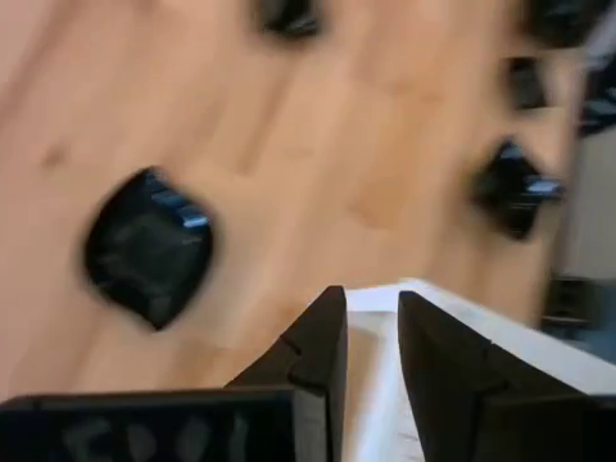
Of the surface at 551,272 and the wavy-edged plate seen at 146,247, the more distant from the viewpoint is the surface at 551,272.
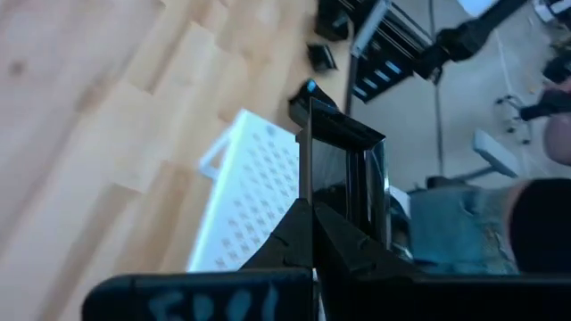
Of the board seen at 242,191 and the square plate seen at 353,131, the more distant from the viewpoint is the board.
